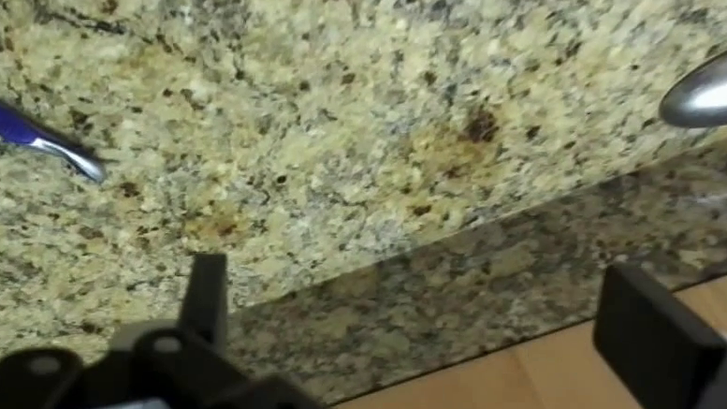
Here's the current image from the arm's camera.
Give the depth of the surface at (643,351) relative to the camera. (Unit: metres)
Somewhere near 0.148 metres.
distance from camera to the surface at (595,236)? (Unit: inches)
15.7 inches or so.
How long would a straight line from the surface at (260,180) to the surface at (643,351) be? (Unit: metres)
My estimate is 0.232 metres.
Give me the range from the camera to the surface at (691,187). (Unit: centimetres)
Its depth is about 40.7 centimetres.
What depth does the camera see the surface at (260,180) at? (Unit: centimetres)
Around 34.7 centimetres.
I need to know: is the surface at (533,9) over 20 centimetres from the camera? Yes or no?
yes
